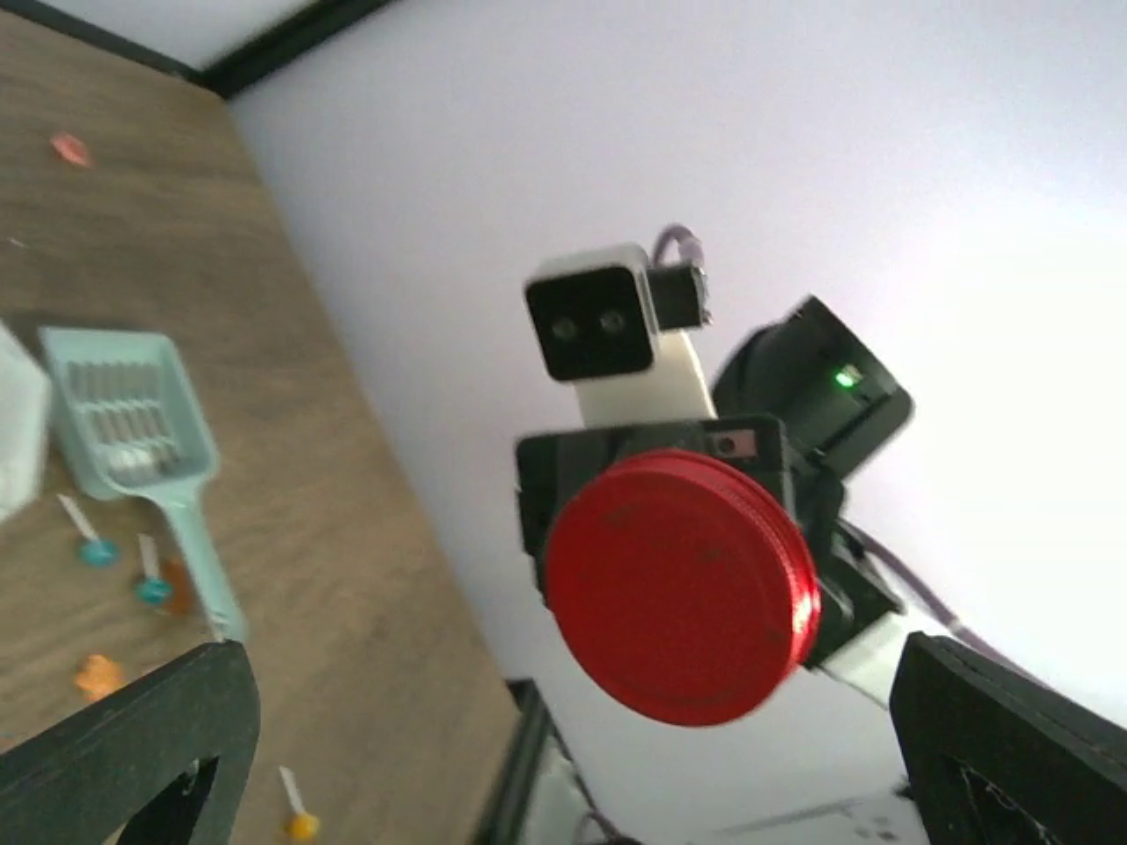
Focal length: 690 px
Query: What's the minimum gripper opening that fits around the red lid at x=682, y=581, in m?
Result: I'd estimate 0.060 meters.
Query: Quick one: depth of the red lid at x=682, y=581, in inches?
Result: Approximately 6.0 inches.
